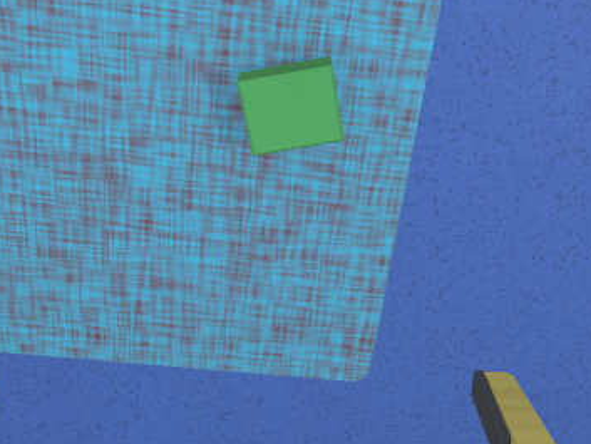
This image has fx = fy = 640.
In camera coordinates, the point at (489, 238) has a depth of 11.8in.
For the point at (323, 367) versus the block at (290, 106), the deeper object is the point at (323, 367).
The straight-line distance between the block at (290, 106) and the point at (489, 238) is 4.7in.
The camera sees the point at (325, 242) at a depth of 11.8in.
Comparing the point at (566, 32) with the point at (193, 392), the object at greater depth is the point at (193, 392).
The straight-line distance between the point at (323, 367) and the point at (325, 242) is 2.9in.
